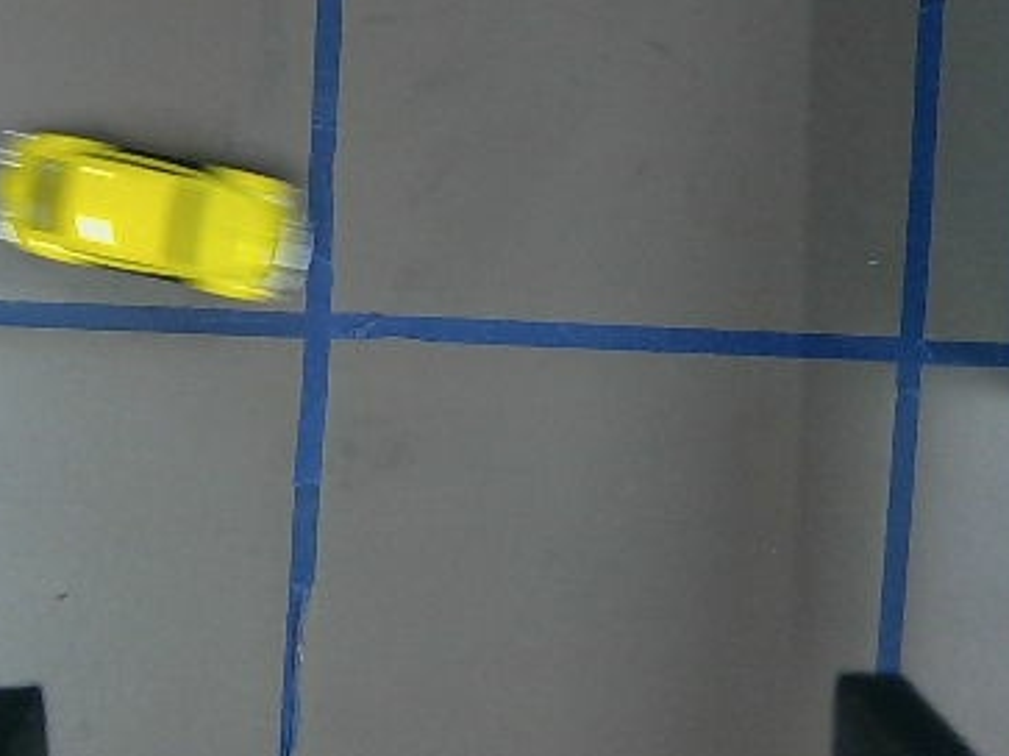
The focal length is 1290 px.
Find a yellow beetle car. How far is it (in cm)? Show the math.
Location: (215, 229)
Opposite edges: (134, 272), (157, 158)
Apparent span = √((157 - 134)² + (272 - 158)²) = 116 px
True span ≈ 4.3 cm
Distance from the camera = focal length · true span / apparent span = 1290 · 4.3 / 116 = 47.8 cm
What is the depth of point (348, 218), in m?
0.502
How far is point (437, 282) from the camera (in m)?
0.505
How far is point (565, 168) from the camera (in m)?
0.505
